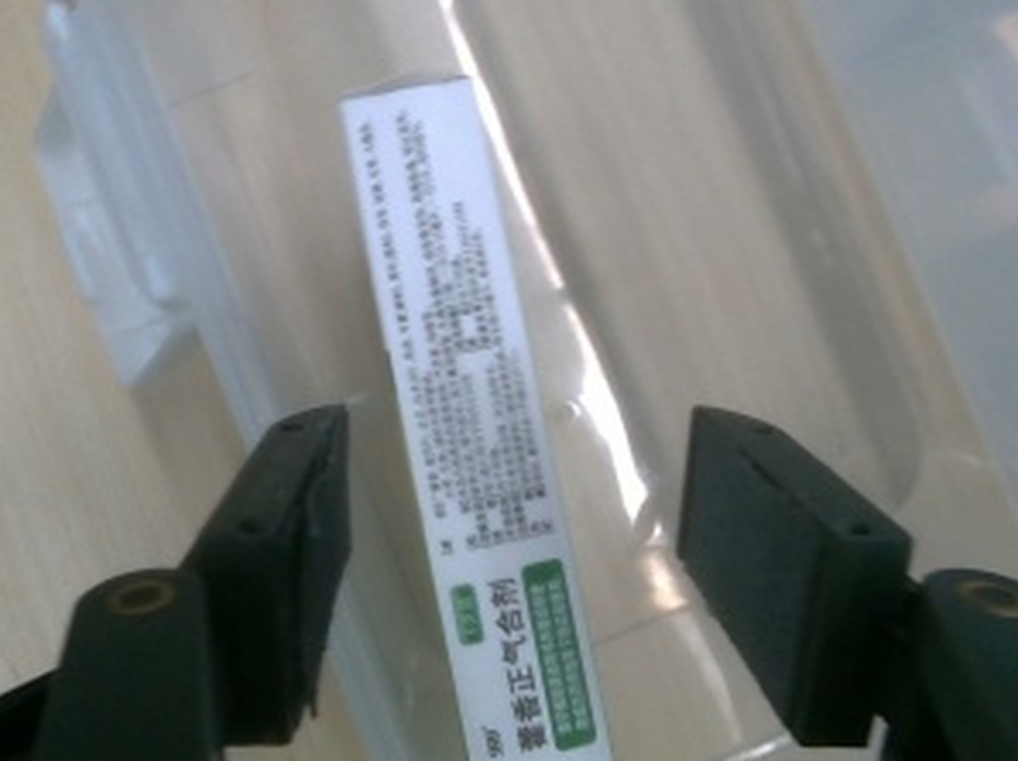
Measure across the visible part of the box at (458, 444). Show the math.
True size ≈ 2.7 cm
Opposite edges: (410, 454), (544, 427)
Size in pixels = √((544 - 410)² + (454 - 427)²) = 137 px
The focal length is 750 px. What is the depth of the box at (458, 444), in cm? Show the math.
Distance = focal length · true size / size in pixels = 750 · 2.7 / 137 = 14.8 cm
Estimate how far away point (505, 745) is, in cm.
14.4
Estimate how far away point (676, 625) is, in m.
0.24
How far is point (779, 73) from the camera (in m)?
0.25
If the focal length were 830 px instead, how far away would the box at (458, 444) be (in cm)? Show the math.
Distance = focal length · true size / size in pixels = 830 · 2.7 / 137 = 16.4 cm
